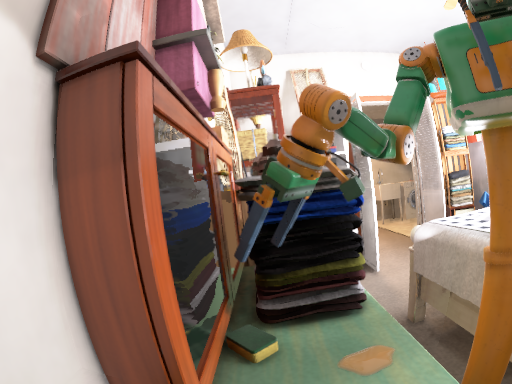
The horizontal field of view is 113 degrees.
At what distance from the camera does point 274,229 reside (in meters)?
0.56

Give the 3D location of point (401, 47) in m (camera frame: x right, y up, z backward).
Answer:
(2.026, 2.013, -2.823)

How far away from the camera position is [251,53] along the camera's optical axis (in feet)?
6.34

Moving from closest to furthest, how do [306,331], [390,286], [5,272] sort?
[5,272] → [306,331] → [390,286]

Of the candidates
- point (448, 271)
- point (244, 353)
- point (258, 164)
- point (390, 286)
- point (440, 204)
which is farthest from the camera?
point (440, 204)

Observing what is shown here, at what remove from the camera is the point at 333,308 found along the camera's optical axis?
545 mm

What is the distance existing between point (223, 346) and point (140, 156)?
438mm

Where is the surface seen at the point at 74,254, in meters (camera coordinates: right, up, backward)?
(-0.209, -0.072, -0.242)

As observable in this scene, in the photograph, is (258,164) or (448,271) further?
(448,271)

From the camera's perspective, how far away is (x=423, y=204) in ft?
9.68

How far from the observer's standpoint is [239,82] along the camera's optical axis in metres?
3.08

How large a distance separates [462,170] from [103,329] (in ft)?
11.24

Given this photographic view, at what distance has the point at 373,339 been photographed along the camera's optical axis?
1.370ft

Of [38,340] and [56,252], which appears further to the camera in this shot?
[56,252]

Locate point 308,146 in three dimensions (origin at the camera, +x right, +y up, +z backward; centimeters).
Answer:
(6.5, 5.6, -31.1)

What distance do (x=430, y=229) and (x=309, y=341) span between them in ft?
3.81

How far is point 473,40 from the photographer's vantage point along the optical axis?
30.5 centimetres

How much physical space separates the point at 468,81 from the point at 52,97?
2.174 feet

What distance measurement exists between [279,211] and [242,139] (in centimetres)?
115.3

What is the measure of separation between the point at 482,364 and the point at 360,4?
2.88m

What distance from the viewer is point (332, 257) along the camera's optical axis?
56.6 centimetres

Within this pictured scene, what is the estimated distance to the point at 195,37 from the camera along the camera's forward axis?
0.52m

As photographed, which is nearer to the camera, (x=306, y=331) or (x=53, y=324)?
(x=53, y=324)
